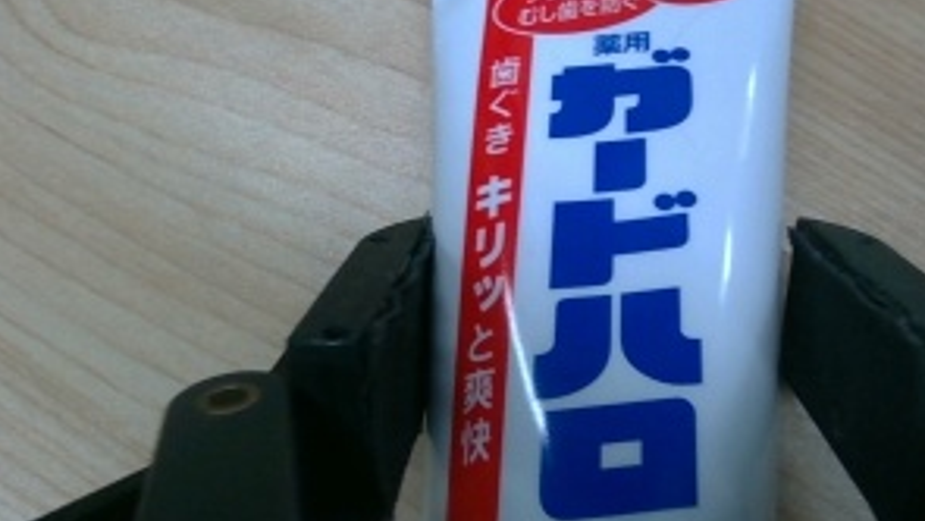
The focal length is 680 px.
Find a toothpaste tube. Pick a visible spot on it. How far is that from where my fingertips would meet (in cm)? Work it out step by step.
Where the fingertips would meet: pixel (607, 278), depth ≈ 11.2 cm
Toothpaste tube: pixel (613, 61), depth ≈ 9.6 cm
Forward = object depth - fingertip depth = 9.6 - 11.2 = -1.6 cm
Right of the fingertips ≈ 0.0 cm
Down from the fingertips ≈ -3.2 cm
Total distance = √(forward² + right² + down²) = √((-1.6)² + 0.0² + (-3.2)²) = 3.6 cm
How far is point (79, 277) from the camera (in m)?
0.111
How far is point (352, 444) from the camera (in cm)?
6.7
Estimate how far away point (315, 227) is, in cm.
11.3
